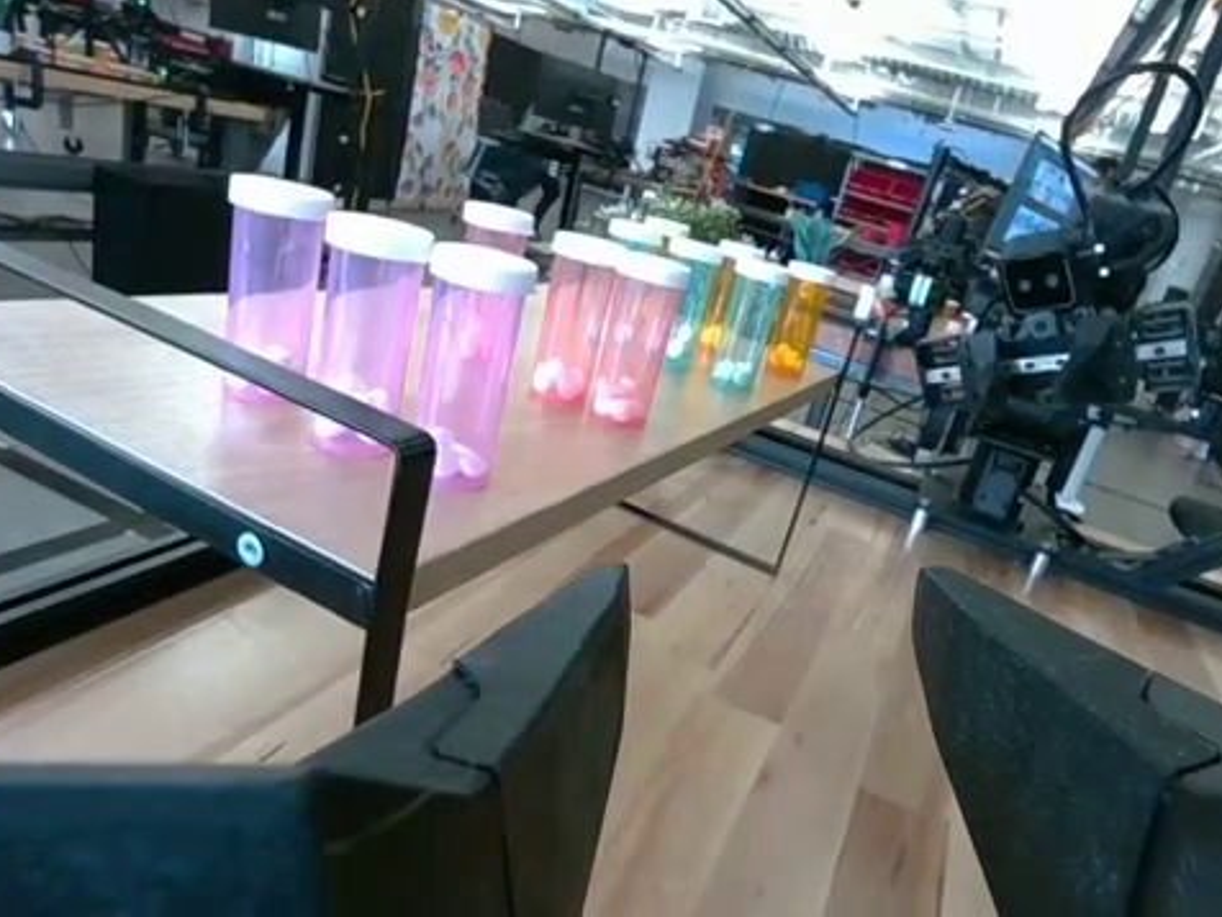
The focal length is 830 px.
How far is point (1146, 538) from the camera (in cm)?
73.0
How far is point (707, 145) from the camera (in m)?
4.667
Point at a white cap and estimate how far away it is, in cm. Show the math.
Position in the image: (270, 196)
Edges: (230, 186), (330, 211)
Size in pixels = sqrt((330 - 230)**2 + (211 - 186)**2) = 103 px
Physical size ~ 3.0 cm
Distance from the camera = focal length * physical size / size in pixels = 830 * 3.0 / 103 = 24.2 cm
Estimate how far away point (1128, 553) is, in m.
0.728
